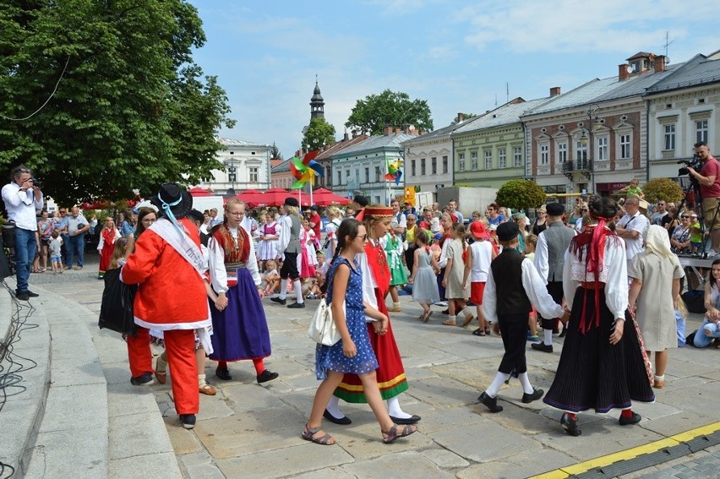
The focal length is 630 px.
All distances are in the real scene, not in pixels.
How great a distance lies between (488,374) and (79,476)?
437 centimetres

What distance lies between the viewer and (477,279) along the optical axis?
30.3 ft

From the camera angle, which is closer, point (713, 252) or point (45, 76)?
point (713, 252)

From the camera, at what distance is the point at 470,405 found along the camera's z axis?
5.72 meters

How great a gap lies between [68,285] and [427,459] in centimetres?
1261

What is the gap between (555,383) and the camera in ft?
16.5

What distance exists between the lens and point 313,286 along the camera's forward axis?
12.9 metres

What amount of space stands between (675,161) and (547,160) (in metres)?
11.0

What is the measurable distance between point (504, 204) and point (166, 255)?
37.9m

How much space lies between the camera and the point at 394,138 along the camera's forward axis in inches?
2901

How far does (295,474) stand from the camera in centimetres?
417

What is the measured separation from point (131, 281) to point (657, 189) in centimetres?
2933

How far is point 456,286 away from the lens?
9.86 m

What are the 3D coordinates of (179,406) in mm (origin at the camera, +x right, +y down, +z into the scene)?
(-1408, 1305, 4902)

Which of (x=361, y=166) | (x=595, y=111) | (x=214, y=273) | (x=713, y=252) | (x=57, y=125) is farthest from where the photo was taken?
(x=361, y=166)

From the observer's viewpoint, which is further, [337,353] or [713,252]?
[713,252]

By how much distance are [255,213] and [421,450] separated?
89.2 feet

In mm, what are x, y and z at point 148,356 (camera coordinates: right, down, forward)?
(-1958, 1087, 5812)

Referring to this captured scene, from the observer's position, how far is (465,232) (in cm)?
1010

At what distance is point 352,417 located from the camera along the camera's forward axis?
5.35m

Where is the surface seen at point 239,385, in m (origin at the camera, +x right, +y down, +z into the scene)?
(-1.22, 1.48, 6.37)

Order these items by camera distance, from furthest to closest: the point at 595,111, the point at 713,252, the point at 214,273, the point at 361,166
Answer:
the point at 361,166 → the point at 595,111 → the point at 713,252 → the point at 214,273

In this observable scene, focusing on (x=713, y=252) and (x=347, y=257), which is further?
(x=713, y=252)
